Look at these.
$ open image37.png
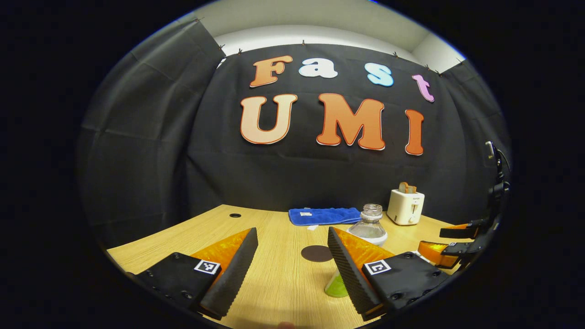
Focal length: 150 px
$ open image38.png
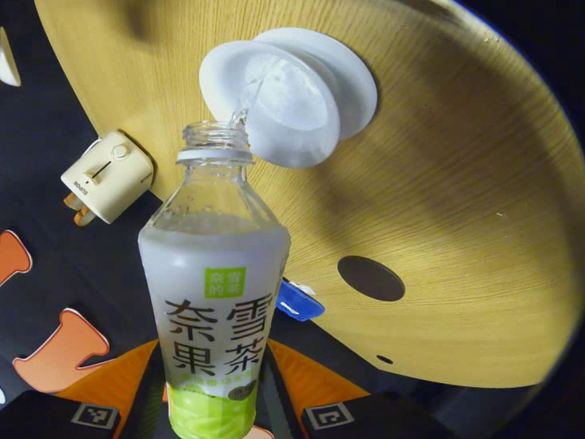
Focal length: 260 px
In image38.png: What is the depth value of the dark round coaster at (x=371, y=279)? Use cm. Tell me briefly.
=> Approximately 33.4 cm.
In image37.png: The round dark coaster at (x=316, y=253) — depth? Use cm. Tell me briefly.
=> I'd say 33.7 cm.
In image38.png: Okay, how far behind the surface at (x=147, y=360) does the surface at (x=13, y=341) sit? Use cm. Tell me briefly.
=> 15.5 cm more distance.
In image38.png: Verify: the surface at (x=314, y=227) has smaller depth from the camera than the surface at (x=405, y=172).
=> No
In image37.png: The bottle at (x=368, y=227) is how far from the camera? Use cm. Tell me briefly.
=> Somewhere near 15.4 cm.
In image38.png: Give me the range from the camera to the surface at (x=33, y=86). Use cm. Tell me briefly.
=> It's roughly 30.3 cm from the lens.
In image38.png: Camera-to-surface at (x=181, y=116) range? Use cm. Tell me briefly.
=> 27.8 cm.
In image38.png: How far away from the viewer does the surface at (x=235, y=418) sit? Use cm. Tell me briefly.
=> I'd estimate 9.5 cm.
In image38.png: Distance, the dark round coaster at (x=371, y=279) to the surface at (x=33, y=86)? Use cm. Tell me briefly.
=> approx 86.9 cm
